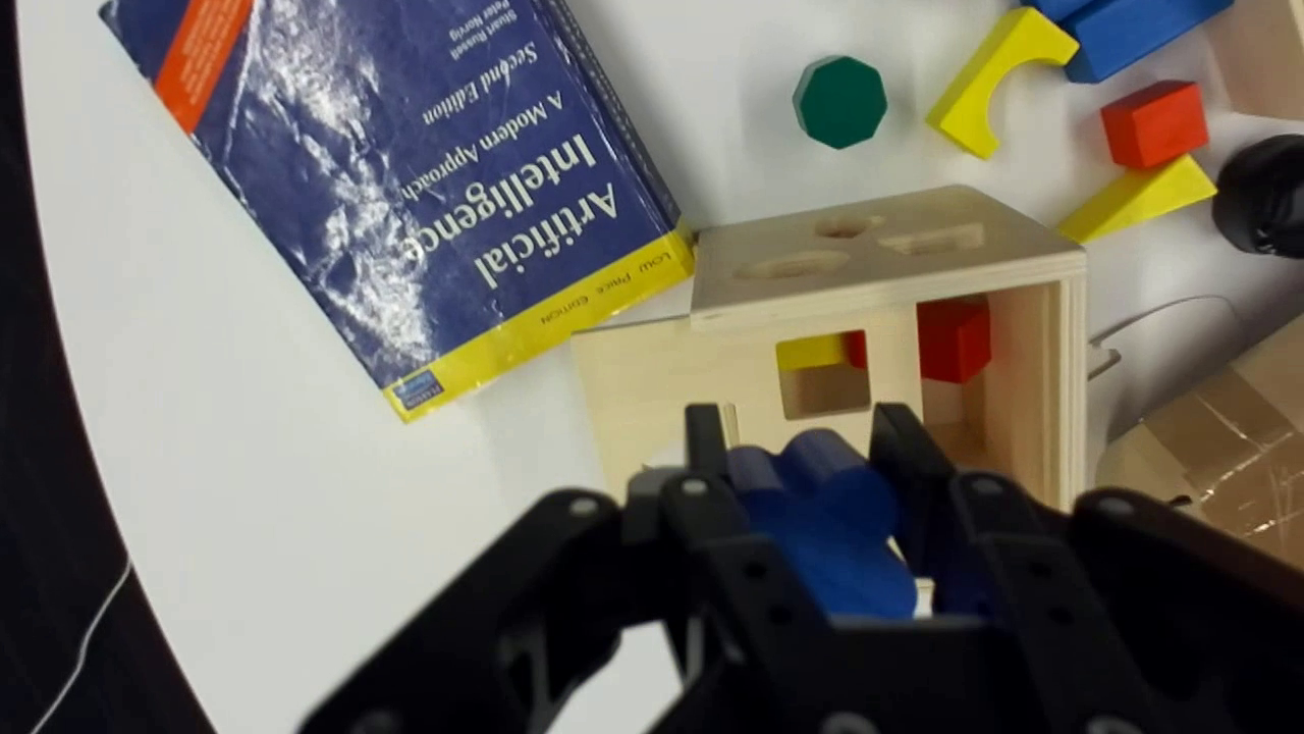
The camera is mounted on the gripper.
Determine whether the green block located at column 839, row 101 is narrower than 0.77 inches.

no

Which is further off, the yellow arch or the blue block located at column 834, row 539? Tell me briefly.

I think the yellow arch.

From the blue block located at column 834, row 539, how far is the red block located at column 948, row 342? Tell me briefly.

8.8 inches or so.

